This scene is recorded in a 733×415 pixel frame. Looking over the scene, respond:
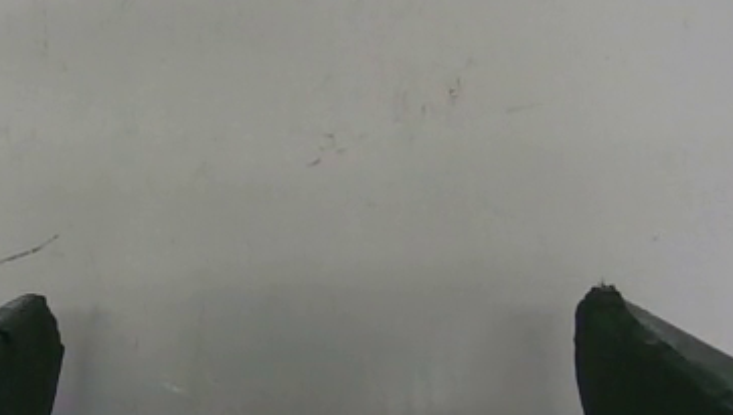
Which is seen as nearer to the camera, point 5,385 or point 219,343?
point 5,385

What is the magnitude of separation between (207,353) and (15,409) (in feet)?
0.182

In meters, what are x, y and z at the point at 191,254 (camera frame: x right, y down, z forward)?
(-0.037, 0.010, 0.184)

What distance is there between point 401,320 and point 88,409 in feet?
0.216

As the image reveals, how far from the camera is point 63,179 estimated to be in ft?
0.612

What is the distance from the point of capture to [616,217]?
193 millimetres

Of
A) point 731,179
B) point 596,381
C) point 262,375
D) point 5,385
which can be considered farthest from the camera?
point 731,179

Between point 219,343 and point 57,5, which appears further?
point 57,5

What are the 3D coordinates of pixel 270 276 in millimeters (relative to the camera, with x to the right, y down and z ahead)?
(-20, 14, 183)

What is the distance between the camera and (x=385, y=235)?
188 millimetres

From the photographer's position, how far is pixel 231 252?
0.604 ft

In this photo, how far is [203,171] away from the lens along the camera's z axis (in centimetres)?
18.9

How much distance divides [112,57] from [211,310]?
6.3cm

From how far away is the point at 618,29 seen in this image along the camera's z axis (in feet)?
0.683

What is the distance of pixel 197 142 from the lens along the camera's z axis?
0.192 meters

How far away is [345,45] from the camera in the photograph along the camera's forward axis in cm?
20.2

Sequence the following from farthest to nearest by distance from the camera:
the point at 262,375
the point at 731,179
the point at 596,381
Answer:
1. the point at 731,179
2. the point at 262,375
3. the point at 596,381

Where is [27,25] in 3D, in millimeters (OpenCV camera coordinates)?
(-78, -42, 198)

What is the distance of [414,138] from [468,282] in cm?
3.4

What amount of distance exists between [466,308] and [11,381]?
95 millimetres

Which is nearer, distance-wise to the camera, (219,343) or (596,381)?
(596,381)

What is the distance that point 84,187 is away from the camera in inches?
7.33

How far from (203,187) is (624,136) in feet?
0.311
